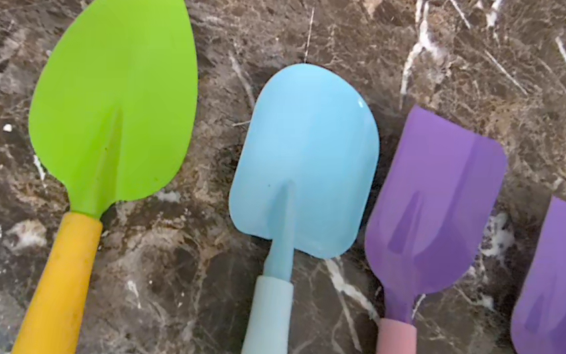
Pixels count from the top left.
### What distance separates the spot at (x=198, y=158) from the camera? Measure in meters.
0.219

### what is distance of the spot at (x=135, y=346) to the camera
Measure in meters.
0.199

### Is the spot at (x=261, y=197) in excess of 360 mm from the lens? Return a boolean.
False

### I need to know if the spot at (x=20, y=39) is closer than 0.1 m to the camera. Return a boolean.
False

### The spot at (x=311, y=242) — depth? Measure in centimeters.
23.5

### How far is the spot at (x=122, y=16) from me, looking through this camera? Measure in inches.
7.5

